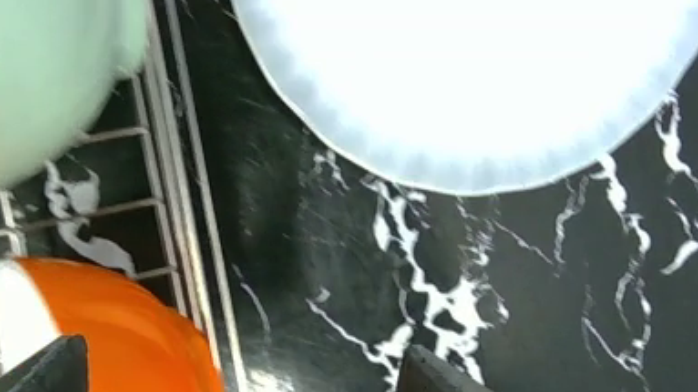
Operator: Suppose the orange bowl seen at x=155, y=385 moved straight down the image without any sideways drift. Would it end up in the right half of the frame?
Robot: no
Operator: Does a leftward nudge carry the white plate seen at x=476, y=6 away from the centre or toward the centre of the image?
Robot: toward the centre
